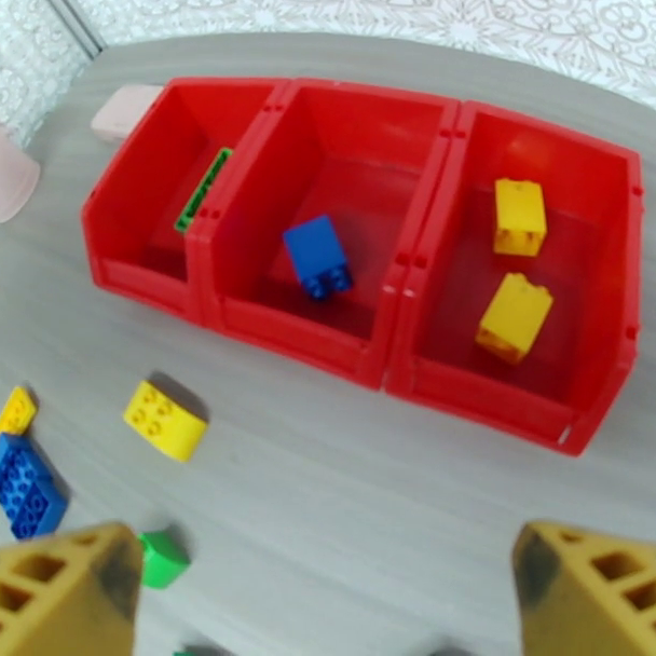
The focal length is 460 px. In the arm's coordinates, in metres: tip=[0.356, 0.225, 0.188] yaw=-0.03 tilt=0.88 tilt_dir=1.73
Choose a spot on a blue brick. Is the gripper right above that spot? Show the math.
Blue brick: pixel (43, 506)
Where the gripper would land: (403, 519)
Gap right in the image ≈ -0.275 m
Gap up in the image ≈ -0.013 m (measured parallel to the ground, though from here the point appears above the landing spot)
Image right, in the arm's axes = (cos(yaw), sin(yaw)) = (cos(-0.03), sin(-0.03)) = (1.000, -0.030)
Image up, in the arm's axes = (-sin(yaw), cos(yaw)) = (0.030, 1.000)
Move = gap right × image right + gap up × image up = -0.275 × (1.000, -0.030) + (-0.013) × (0.030, 1.000) = (-0.275, -0.005) m
New position = tip + move = (0.356, 0.225) + (-0.275, -0.005) = (0.081, 0.220) m
Distance to move = √((-0.275)² + (-0.005)²) = 0.275 m
Lined up (within 0.02 m)? 0.275 ≥ 0.02, so no
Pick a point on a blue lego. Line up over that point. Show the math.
Blue lego: pixel (318, 260)
Where the gripper would land: (403, 519)
Gap right in the image ≈ -0.042 m
Gap up in the image ≈ 0.155 m
Image right, in the arm's axes = (cos(yaw), sin(yaw)) = (cos(-0.03), sin(-0.03)) = (1.000, -0.030)
Image up, in the arm's axes = (-sin(yaw), cos(yaw)) = (0.030, 1.000)
Move = gap right × image right + gap up × image up = -0.042 × (1.000, -0.030) + 0.155 × (0.030, 1.000) = (-0.037, 0.156) m
New position = tip + move = (0.356, 0.225) + (-0.037, 0.156) = (0.319, 0.381) m
Distance to move = √((-0.037)² + 0.156²) = 0.160 m
Already lined up (within 0.02 m)? 0.160 ≥ 0.02, so no
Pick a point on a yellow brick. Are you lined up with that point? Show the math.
Yellow brick: pixel (519, 235)
Where the gripper would land: (403, 519)
Gap right in the image ≈ 0.085 m
Gap up in the image ≈ 0.165 m
Image right, in the arm's axes = (cos(yaw), sin(yaw)) = (cos(-0.03), sin(-0.03)) = (1.000, -0.030)
Image up, in the arm's axes = (-sin(yaw), cos(yaw)) = (0.030, 1.000)
Move = gap right × image right + gap up × image up = 0.085 × (1.000, -0.030) + 0.165 × (0.030, 1.000) = (0.090, 0.162) m
New position = tip + move = (0.356, 0.225) + (0.090, 0.162) = (0.446, 0.387) m
Distance to move = √(0.090² + 0.162²) = 0.185 m
Lined up (within 0.02 m)? 0.185 ≥ 0.02, so no
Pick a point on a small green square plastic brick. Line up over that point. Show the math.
Small green square plastic brick: pixel (166, 561)
Where the gripper would land: (403, 519)
Gap right in the image ≈ -0.148 m
Gap up in the image ≈ -0.033 m
Image right, in the arm's axes = (cos(yaw), sin(yaw)) = (cos(-0.03), sin(-0.03)) = (1.000, -0.030)
Image up, in the arm's axes = (-sin(yaw), cos(yaw)) = (0.030, 1.000)
Move = gap right × image right + gap up × image up = -0.148 × (1.000, -0.030) + (-0.033) × (0.030, 1.000) = (-0.149, -0.029) m
New position = tip + move = (0.356, 0.225) + (-0.149, -0.029) = (0.207, 0.196) m
Distance to move = √((-0.149)² + (-0.029)²) = 0.152 m
Already lined up (within 0.02 m)? 0.152 ≥ 0.02, so no
